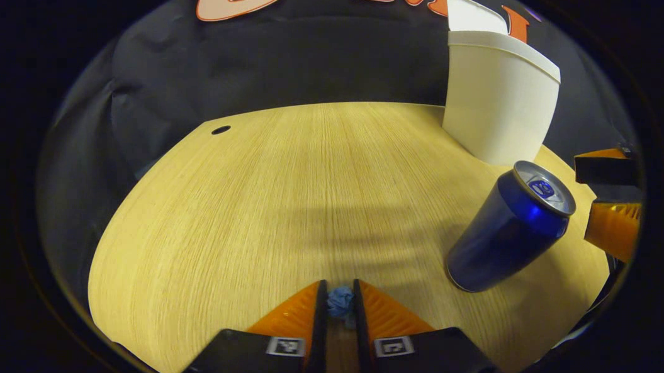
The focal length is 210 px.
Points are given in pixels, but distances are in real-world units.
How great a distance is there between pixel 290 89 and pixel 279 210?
0.427 meters

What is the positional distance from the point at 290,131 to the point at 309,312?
14.77 inches

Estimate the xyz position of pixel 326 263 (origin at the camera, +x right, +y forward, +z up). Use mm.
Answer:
(-6, 169, -79)

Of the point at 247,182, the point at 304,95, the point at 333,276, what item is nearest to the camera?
the point at 333,276

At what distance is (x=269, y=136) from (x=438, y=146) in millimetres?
329

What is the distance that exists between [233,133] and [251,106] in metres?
0.151

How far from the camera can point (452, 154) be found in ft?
1.011

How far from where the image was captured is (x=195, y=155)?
359mm

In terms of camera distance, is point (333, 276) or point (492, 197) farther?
point (333, 276)

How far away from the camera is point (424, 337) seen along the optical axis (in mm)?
57

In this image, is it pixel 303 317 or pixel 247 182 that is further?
pixel 247 182

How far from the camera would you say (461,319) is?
108 mm

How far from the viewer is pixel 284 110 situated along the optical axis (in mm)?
509

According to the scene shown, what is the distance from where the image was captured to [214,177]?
287 millimetres

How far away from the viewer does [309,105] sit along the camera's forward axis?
52.7cm

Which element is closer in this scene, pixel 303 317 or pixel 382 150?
pixel 303 317

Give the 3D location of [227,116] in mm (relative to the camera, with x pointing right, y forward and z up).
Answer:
(-316, 518, 245)

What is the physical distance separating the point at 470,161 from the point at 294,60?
0.476 m

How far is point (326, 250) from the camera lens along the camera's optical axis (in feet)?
0.593

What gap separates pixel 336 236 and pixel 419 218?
9.4 cm

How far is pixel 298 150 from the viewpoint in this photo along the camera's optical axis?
331mm

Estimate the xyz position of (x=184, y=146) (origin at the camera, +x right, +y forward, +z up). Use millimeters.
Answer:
(-379, 408, 121)

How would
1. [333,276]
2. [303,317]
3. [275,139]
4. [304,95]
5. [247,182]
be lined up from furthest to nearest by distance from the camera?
[304,95]
[275,139]
[247,182]
[333,276]
[303,317]
